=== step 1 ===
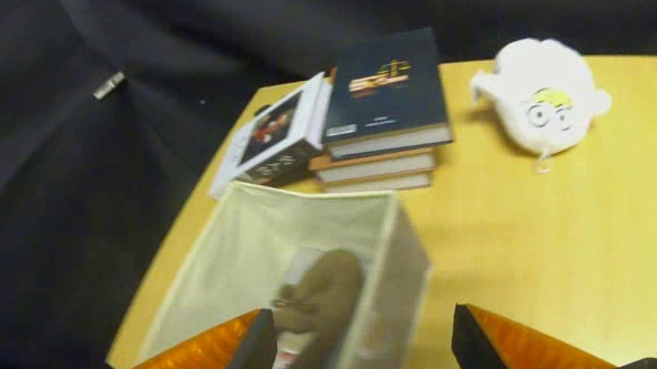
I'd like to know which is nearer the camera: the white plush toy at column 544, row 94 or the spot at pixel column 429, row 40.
the white plush toy at column 544, row 94

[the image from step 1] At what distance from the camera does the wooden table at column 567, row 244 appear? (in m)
0.350 metres

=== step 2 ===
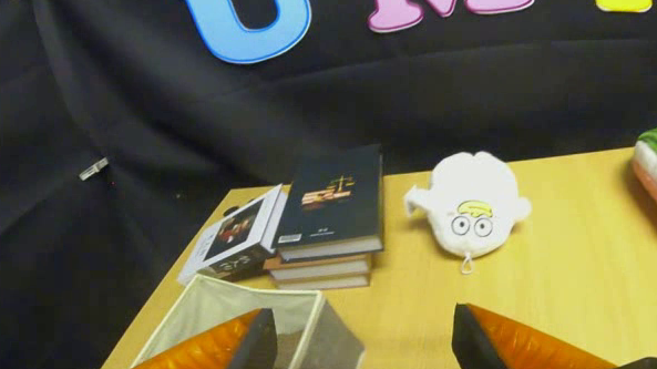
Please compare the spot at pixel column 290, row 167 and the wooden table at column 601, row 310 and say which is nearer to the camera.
the wooden table at column 601, row 310

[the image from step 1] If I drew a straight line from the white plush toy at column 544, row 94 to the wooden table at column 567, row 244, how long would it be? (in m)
0.219 metres

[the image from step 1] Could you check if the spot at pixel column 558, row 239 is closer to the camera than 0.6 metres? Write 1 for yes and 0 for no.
1

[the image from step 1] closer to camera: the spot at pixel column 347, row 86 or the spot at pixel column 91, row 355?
the spot at pixel column 347, row 86

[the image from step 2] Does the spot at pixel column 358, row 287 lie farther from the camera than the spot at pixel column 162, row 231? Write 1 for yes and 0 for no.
0

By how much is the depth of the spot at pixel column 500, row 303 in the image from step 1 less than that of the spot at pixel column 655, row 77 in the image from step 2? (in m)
0.231 metres

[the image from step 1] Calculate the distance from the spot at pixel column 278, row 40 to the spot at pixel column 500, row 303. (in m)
0.781 metres

